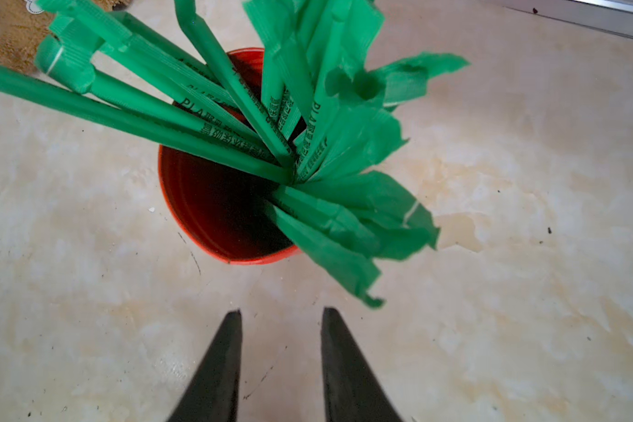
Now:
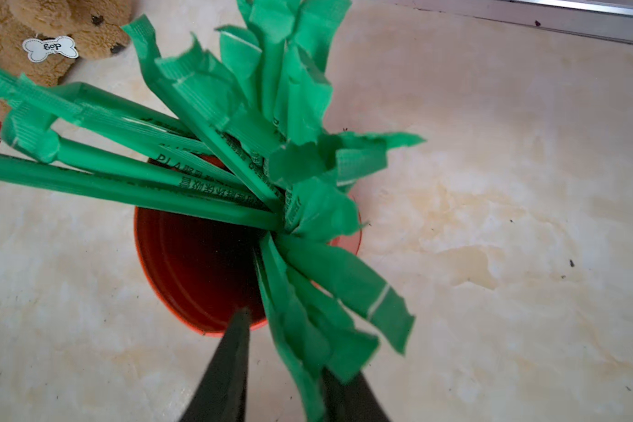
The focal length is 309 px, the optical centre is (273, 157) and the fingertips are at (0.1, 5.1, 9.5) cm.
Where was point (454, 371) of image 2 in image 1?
[438, 324]
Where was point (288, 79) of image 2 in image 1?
[331, 17]
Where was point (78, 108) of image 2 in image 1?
[128, 32]
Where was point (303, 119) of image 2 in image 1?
[343, 57]
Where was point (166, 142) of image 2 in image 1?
[195, 85]
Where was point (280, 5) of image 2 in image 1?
out of view
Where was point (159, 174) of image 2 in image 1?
[183, 118]
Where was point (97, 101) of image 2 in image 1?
[138, 32]
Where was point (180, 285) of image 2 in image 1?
[196, 224]
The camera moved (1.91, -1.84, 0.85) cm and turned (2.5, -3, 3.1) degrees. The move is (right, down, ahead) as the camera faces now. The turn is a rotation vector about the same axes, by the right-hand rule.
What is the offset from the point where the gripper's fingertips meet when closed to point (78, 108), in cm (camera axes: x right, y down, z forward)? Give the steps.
Match in image 1: (128, 32)
Lens distortion: small
Corrected for the turn = (128, 32) rotated by (-2.5, 3, -3.1) degrees = (143, 57)
Shift in x = 143 - 78 = 65 px
Pixels from centre = 143 - 273 = -130 px
Depth = (focal length × move right - pixels from centre × move ahead) / shift = (309 × 1.91 - (-130) × 0.85) / 65 = (590.19 - (-110.5)) / 65 = 700.69 / 65 = 10.8 cm
Right of the camera = (x - centre x) × depth / focal length = (78 - 273) × 10.8 / 309 = -6.8 cm
Down from the camera = (y - centre y) × depth / focal length = (108 - 157) × 10.8 / 309 = -1.7 cm
From the fingertips = (right, down, depth) - fingertips = (-6.8, -1.7, 10.8) - (0.1, 5.1, 9.5) = (-6.9, -6.8, 1.3) cm
Would the fingertips close on that exact spot? no
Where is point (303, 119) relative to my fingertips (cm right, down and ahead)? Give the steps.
Match in image 1: (343, 57)
Lens distortion: small, but non-square pixels can throw off triangulation
Estimated depth ≈ 8.9 cm
Right of the camera = (x - centre x) × depth / focal length = (303 - 273) × 8.9 / 309 = 0.9 cm
Down from the camera = (y - centre y) × depth / focal length = (119 - 157) × 8.9 / 309 = -1.1 cm
From the fingertips = (right, down, depth) - fingertips = (0.9, -1.1, 8.9) - (0.1, 5.1, 9.5) = (0.8, -6.2, -0.6) cm
Would the fingertips close on that exact spot? no
